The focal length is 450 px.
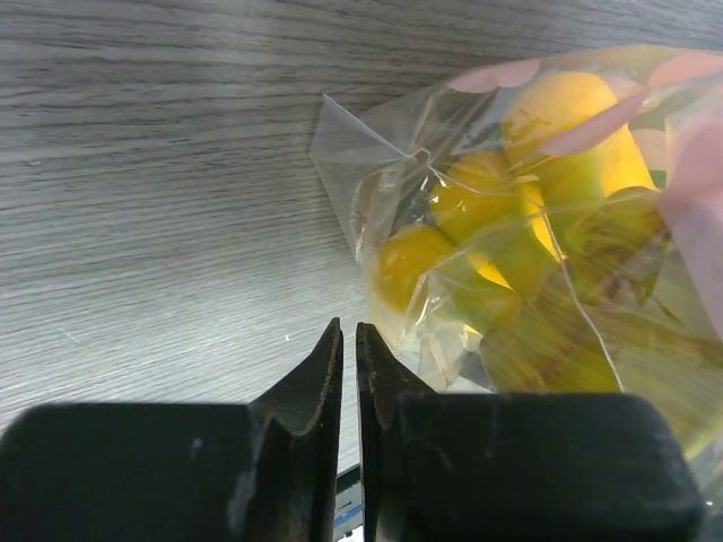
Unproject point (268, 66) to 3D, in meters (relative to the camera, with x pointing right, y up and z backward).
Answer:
(-0.024, 0.052, -0.111)

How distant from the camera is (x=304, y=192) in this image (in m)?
0.143

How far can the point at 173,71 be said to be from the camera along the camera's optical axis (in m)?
0.099

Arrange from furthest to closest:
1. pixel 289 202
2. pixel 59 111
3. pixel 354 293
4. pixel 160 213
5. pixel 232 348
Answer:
pixel 354 293, pixel 232 348, pixel 289 202, pixel 160 213, pixel 59 111

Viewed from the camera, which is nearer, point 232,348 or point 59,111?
point 59,111

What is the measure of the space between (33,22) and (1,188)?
0.035 m

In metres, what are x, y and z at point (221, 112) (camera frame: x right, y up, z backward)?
(-0.036, 0.041, -0.112)

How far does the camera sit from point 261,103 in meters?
0.116

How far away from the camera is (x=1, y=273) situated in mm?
105

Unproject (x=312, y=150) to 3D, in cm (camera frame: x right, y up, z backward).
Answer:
(-1.5, 3.7, -13.5)

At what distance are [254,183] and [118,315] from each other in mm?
57

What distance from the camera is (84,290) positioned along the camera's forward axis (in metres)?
0.120

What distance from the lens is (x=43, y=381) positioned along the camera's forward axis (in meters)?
0.130

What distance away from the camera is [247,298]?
159 millimetres

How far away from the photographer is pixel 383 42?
126mm

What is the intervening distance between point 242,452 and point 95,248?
0.104 metres

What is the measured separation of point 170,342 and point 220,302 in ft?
0.072

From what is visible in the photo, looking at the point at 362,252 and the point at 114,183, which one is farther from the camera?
the point at 362,252

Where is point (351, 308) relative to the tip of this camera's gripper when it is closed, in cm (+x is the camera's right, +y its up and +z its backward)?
(-0.2, 0.2, -5.2)

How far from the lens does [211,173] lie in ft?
0.395

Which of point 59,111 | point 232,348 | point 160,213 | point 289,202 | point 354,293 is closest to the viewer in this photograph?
point 59,111

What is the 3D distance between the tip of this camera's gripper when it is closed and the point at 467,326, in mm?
40

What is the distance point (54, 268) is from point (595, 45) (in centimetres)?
21.3

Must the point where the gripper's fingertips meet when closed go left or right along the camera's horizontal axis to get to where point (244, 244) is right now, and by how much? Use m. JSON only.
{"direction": "left", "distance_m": 0.034}

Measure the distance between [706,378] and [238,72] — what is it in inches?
5.72

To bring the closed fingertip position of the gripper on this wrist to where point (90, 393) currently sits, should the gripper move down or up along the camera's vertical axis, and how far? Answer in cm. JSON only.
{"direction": "down", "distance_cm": 2.1}
